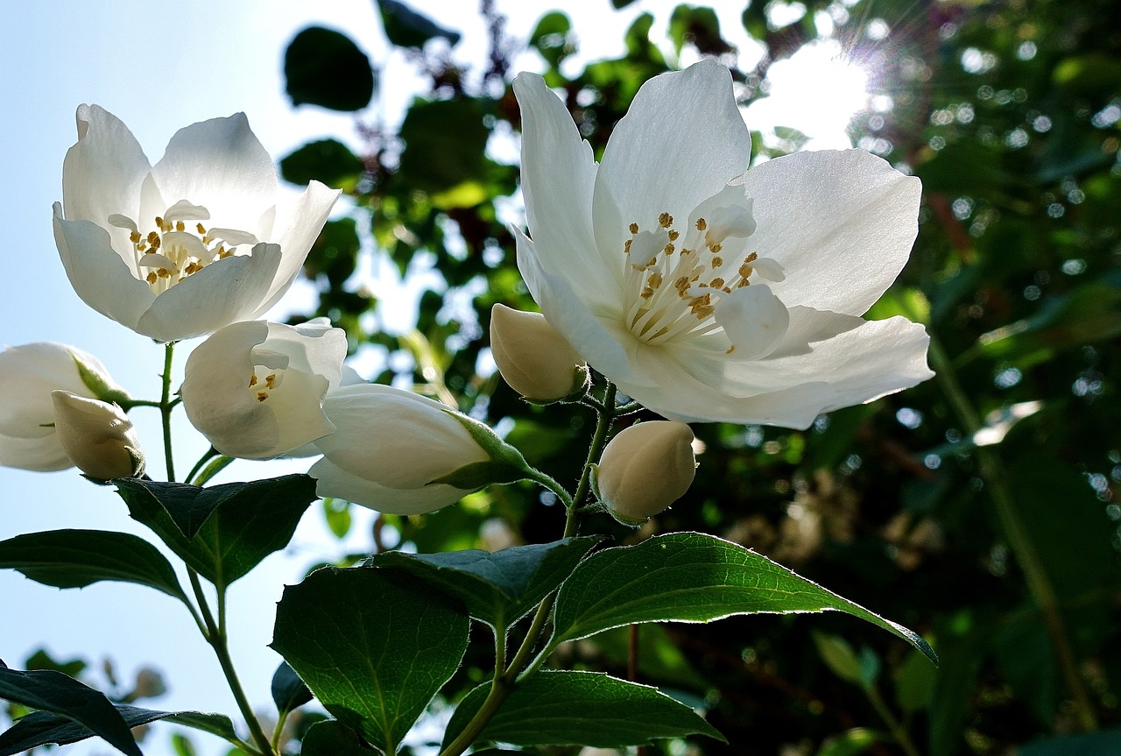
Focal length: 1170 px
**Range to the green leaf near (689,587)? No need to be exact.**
108 mm

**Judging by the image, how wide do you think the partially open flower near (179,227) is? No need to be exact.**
27 mm

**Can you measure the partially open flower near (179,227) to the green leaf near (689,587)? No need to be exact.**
67 mm

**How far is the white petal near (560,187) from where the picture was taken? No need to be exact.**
121 mm

